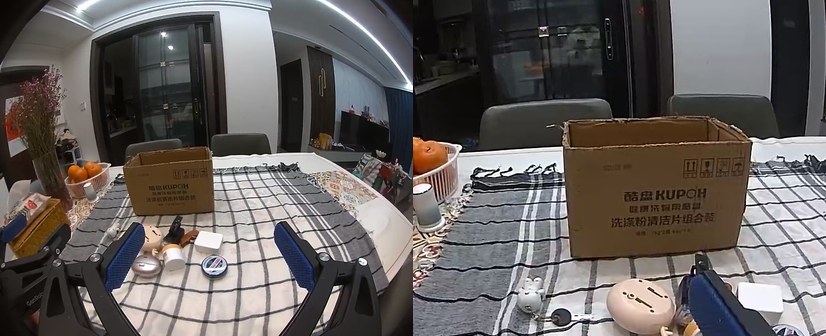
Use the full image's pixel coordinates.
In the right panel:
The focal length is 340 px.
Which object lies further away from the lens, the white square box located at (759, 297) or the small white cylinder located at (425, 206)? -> the small white cylinder
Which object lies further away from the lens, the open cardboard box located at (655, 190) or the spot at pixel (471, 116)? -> the spot at pixel (471, 116)
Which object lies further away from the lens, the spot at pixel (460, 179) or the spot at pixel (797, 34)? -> the spot at pixel (797, 34)
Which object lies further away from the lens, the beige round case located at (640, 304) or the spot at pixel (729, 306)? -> the beige round case located at (640, 304)
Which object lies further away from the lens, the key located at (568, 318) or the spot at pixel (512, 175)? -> the spot at pixel (512, 175)
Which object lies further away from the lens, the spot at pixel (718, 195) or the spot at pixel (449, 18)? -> the spot at pixel (449, 18)
